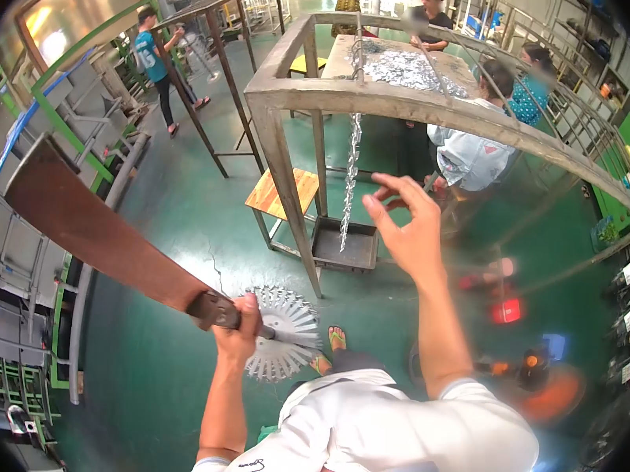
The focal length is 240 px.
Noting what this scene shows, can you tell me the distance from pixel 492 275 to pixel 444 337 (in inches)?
58.50

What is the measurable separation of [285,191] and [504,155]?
3.284 ft

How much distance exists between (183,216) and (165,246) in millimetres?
314

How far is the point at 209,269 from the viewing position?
1.677 m

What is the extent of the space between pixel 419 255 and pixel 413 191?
80 millimetres

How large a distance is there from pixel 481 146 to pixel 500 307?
44.46 inches

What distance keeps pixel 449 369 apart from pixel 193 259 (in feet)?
6.007

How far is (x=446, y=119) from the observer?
0.735ft

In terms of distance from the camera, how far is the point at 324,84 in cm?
23.2

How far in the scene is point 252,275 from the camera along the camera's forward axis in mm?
1669

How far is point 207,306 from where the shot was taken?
202 mm

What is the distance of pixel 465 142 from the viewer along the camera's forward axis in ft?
2.817

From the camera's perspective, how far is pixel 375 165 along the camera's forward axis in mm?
1778

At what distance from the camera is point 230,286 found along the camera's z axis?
162.2cm

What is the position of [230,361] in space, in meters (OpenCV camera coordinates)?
(-0.121, 0.181, 0.299)

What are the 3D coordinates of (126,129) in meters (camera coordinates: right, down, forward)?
(-2.372, -1.341, 2.146)

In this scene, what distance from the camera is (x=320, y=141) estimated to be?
80.3cm

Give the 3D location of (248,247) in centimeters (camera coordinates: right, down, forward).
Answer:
(-49.6, 8.7, 175.1)
